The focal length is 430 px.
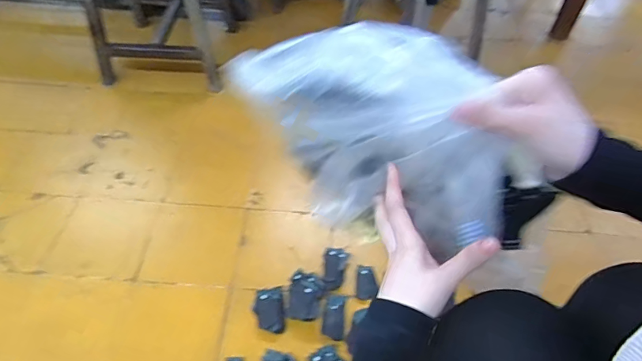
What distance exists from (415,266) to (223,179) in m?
0.716

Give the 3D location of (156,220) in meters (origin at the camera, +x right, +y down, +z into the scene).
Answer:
(-0.359, 0.087, 0.945)

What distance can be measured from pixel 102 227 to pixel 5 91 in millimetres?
558

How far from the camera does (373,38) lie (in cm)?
37.9

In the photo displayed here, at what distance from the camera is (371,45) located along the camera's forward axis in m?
0.377

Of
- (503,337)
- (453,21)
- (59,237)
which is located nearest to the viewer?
(503,337)

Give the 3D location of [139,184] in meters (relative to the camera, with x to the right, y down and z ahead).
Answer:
(-0.422, 0.010, 1.008)

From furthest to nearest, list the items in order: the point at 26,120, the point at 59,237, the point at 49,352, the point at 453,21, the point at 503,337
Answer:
the point at 453,21 → the point at 26,120 → the point at 59,237 → the point at 49,352 → the point at 503,337

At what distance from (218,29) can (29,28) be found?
653 mm

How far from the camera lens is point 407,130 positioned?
0.388 metres

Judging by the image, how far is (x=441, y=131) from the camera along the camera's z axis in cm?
37.2

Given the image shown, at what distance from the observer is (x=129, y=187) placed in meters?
1.000

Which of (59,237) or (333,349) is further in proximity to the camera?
(59,237)

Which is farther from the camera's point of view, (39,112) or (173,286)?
(39,112)

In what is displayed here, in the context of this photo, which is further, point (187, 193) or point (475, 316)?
point (187, 193)

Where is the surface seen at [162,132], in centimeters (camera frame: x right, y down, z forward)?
(-40.8, -12.2, 111.4)

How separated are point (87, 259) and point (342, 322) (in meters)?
0.533

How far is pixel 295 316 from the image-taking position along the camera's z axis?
814 mm

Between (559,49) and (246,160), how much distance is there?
1.088 meters

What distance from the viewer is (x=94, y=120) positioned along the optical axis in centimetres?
112.9

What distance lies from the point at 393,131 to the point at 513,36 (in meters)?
1.276

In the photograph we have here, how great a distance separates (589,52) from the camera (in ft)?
4.572

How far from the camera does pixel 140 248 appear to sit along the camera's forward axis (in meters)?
0.904
